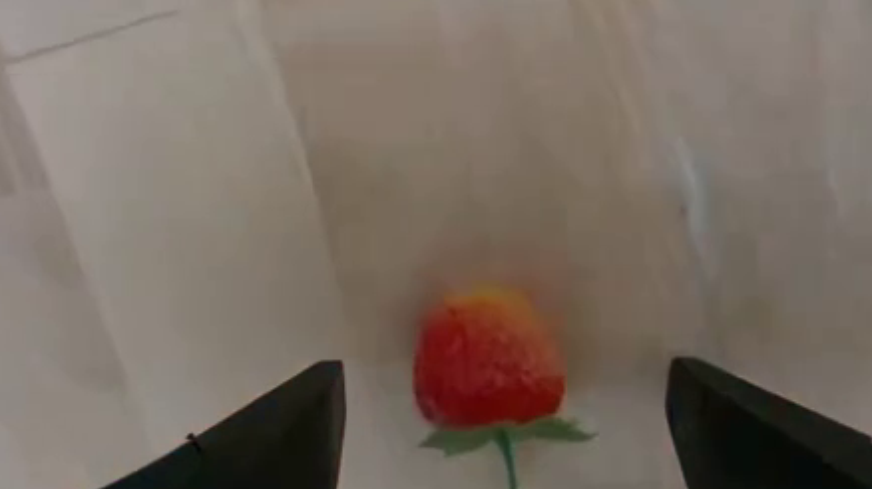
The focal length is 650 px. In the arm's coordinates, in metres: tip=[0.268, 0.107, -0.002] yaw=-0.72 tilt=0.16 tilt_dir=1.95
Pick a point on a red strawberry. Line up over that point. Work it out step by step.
Red strawberry: at (488, 362)
Spot straight below the gripper: (504, 384)
Offset right in the image ≈ -0.002 m
Offset up in the image ≈ 0.007 m
Image right, in the arm's axes = (cos(yaw), sin(yaw)) = (cos(-0.72), sin(-0.72)) = (0.752, -0.659)
Image up, in the arm's axes = (-sin(yaw), cos(yaw)) = (0.659, 0.752)
Move = offset right * image right + offset up * image up = -0.002 * (0.752, -0.659) + 0.007 * (0.659, 0.752) = (0.003, 0.007) m
New position = tip + move = (0.268, 0.107) + (0.003, 0.007) = (0.271, 0.114) m
Length of the move = sqrt(0.003^2 + 0.007^2) = 0.008 m
Lined up already (within 0.02 m)? 0.008 < 0.02, so yes
